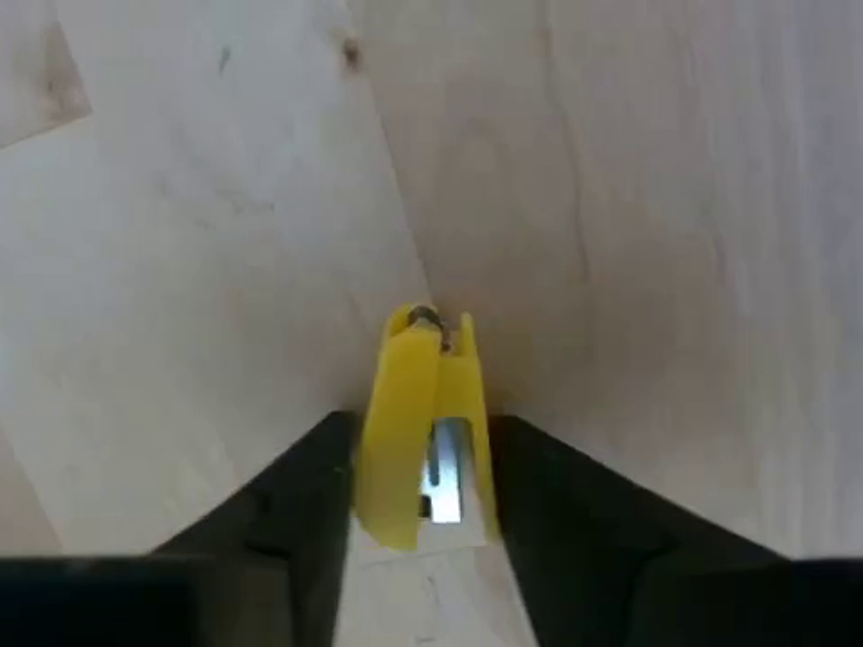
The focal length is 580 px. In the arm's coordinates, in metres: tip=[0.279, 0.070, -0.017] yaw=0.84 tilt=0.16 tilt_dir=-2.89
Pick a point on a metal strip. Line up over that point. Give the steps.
Metal strip: at (446, 475)
Spot straight below the gripper: (418, 431)
Offset right in the picture ~ 0.006 m
Offset up in the picture ~ 0.001 m
Picture right, in the arm's axes = (cos(yaw), sin(yaw)) = (cos(0.84), sin(0.84)) = (0.667, 0.745)
Picture up, in the arm's axes = (-sin(yaw), cos(yaw)) = (-0.745, 0.667)
Move = offset right * picture right + offset up * picture up = 0.006 * (0.667, 0.745) + 0.001 * (-0.745, 0.667) = (0.003, 0.005) m
Target = tip + move = (0.279, 0.070) + (0.003, 0.005) = (0.282, 0.075) m
Distance to move = sqrt(0.003**2 + 0.005**2) = 0.006 m
Lined up to begin with (within 0.02 m)? 0.006 < 0.02, so yes
